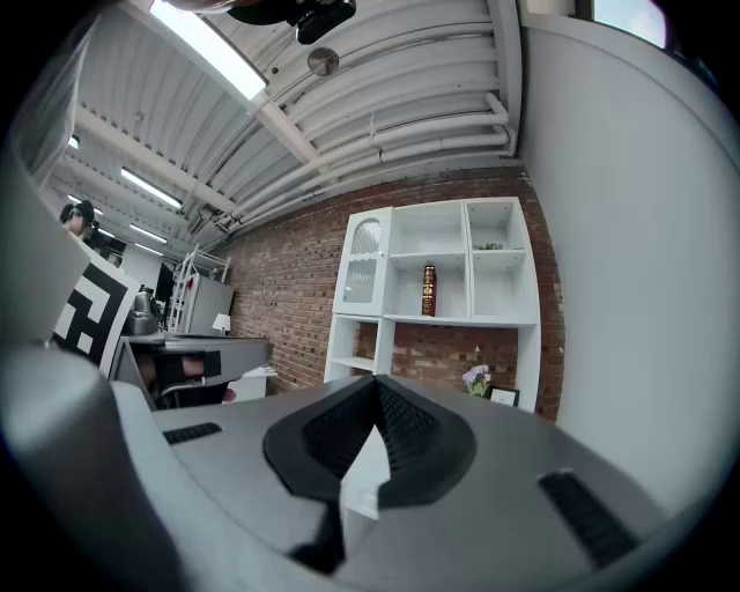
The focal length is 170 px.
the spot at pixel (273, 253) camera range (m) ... 2.010
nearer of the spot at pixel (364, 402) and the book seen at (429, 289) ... spot at pixel (364, 402)
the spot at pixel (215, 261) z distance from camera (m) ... 2.510
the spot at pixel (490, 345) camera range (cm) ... 85.3
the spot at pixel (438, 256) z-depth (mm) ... 820
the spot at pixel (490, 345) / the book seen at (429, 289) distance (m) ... 0.491
